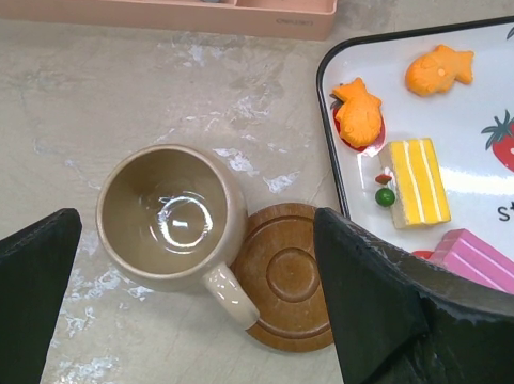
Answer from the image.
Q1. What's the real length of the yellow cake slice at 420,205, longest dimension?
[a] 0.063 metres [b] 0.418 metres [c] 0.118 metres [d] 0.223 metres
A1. a

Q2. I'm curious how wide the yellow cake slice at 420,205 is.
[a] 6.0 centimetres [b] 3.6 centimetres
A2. b

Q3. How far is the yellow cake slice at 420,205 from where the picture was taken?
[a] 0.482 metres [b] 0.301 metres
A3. b

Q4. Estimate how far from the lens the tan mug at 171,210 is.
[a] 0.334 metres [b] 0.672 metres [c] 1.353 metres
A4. a

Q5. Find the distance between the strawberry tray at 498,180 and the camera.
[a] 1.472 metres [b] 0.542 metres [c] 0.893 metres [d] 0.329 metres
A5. d

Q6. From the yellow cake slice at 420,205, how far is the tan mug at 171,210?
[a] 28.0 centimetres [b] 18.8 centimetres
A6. b

